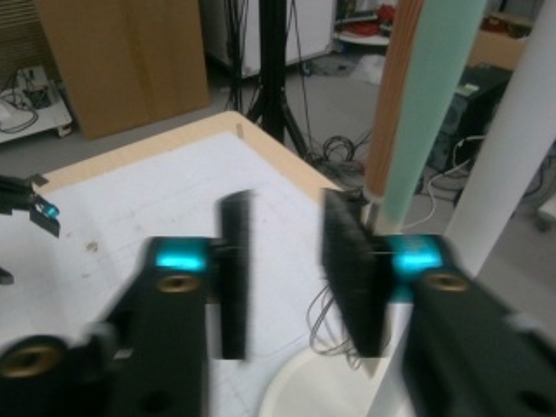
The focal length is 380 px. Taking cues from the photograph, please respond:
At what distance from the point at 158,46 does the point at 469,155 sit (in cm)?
158.2

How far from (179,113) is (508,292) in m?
1.801

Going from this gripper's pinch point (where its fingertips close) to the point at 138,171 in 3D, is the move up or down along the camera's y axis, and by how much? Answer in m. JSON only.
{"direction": "up", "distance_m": 0.076}

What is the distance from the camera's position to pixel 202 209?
2.008ft

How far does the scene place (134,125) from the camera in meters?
2.061

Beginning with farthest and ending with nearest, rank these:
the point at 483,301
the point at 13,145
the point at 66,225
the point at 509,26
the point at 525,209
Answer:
the point at 509,26 > the point at 13,145 > the point at 525,209 > the point at 66,225 > the point at 483,301

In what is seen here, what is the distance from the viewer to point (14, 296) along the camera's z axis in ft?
1.580

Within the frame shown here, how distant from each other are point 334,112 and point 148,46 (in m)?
1.071

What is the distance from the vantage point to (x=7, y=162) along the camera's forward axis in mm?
1802

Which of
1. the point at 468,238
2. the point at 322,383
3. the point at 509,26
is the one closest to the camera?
the point at 468,238

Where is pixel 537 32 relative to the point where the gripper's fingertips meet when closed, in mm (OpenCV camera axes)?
(75, -57, 1)

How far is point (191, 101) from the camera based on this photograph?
2.174 meters

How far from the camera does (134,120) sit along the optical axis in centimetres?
204.2

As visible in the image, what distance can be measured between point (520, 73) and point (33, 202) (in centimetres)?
44.8

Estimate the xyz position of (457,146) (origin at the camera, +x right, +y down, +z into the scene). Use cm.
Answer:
(75.4, -26.1, 165.1)

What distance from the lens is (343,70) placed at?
261.8 centimetres

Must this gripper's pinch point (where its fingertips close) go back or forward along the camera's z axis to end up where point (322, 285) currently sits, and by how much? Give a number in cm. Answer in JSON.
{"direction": "forward", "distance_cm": 39.0}

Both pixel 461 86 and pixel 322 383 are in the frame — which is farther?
pixel 461 86

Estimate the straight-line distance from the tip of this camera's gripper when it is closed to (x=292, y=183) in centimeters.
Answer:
55.5

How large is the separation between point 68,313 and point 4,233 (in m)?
0.221

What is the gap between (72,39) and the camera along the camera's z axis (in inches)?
65.10

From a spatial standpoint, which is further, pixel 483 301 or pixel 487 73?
pixel 487 73

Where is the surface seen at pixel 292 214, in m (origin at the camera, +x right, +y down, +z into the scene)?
(0.022, 0.010, 0.604)

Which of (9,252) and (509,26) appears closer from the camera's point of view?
(9,252)

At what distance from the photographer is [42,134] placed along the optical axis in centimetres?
199.4

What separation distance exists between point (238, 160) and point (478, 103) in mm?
1272

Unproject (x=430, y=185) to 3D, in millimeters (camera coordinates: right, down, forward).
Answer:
(658, -102, 1699)
